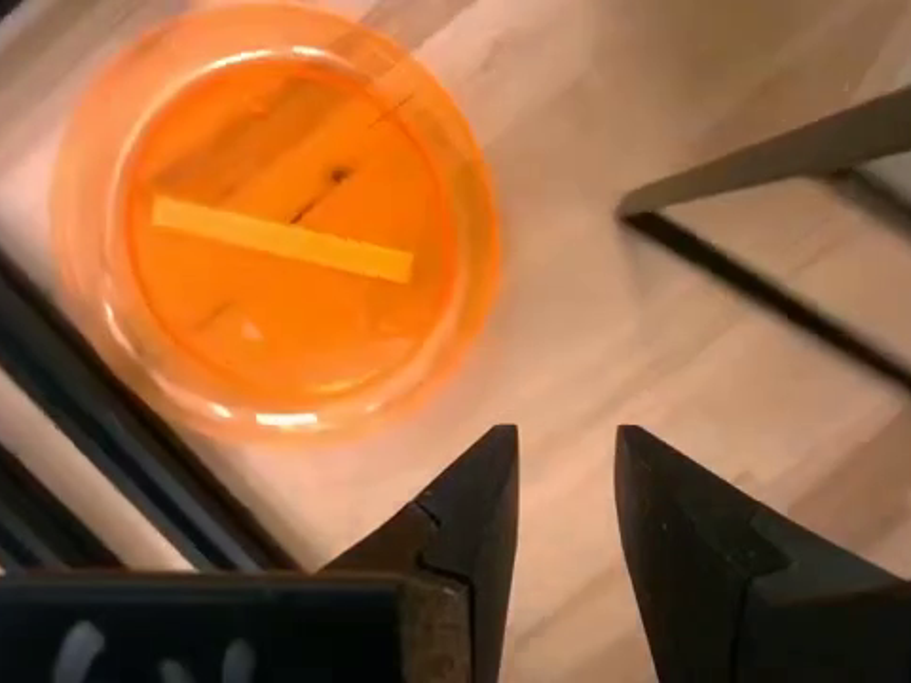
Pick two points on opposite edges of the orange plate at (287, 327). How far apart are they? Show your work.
Actual span: about 16.5 cm
Edges: (56, 237), (491, 201)
Span in pixels = sqrt((491 - 56)^2 + (237 - 201)^2) = 436 px
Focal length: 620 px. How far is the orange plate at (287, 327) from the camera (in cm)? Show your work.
Depth = focal length * actual span / span in pixels = 620 * 16.5 / 436 = 23.5 cm
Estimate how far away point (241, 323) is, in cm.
23.9
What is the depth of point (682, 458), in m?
0.089
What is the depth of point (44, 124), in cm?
22.3
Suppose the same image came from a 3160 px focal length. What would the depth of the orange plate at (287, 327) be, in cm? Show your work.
Depth = focal length * actual span / span in pixels = 3160 * 16.5 / 436 = 119.6 cm
